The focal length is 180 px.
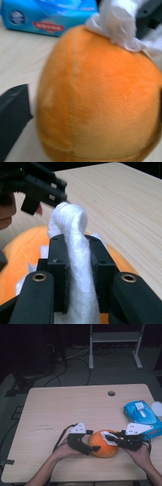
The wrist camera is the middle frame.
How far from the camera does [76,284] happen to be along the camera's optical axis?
80mm

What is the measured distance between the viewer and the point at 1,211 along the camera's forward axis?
0.635 ft

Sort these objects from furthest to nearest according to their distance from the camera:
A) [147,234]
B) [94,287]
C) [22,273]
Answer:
[147,234], [22,273], [94,287]

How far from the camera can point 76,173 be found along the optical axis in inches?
22.33

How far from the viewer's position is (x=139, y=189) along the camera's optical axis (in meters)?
0.49

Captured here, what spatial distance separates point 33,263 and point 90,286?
4.7 cm

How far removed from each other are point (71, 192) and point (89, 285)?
406mm

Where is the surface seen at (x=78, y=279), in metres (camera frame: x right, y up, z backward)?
(-0.001, -0.016, -0.081)

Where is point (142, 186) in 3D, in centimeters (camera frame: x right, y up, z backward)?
(16.7, 15.5, -50.7)

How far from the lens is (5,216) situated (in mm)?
200

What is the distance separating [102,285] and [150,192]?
1.515ft

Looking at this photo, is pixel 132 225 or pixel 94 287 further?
pixel 132 225

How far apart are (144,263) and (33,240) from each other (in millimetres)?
205

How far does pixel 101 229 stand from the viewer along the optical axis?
0.34 metres

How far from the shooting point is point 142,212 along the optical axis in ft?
1.31

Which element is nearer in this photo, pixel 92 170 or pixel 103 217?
pixel 103 217

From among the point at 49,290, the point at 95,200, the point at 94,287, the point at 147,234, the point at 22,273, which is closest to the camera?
the point at 49,290

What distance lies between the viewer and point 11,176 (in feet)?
0.57

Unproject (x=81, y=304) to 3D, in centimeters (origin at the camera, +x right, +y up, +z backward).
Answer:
(0.0, -2.6, -7.7)

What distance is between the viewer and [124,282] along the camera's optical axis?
69 millimetres

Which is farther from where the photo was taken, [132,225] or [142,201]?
[142,201]

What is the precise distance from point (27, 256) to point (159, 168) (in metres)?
1.70

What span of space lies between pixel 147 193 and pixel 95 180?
0.490 ft
